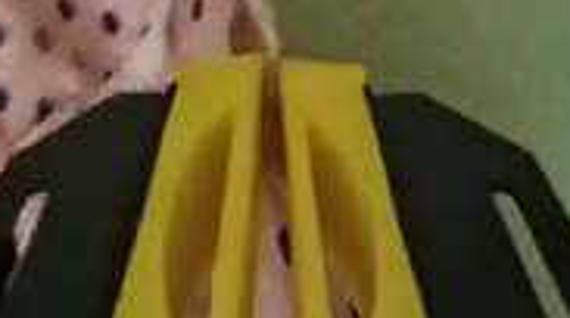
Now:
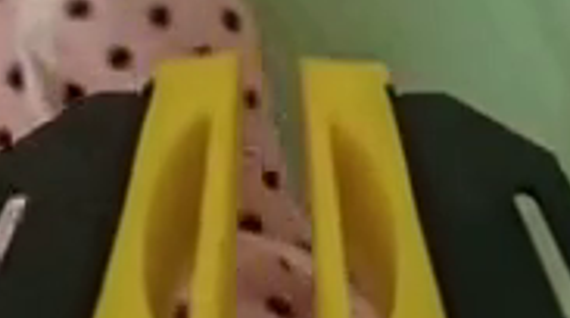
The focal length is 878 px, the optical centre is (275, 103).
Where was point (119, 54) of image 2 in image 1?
hidden
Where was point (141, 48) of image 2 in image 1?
hidden
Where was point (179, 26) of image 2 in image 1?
hidden
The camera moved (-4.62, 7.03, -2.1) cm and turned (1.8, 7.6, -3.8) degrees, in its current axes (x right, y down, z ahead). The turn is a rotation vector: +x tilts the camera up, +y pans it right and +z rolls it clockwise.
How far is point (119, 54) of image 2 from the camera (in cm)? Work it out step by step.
In image 1: hidden, so can't triangulate
Depth ≈ 27.2 cm
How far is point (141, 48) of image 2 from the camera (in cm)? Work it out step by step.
In image 1: hidden, so can't triangulate
Depth ≈ 27.6 cm
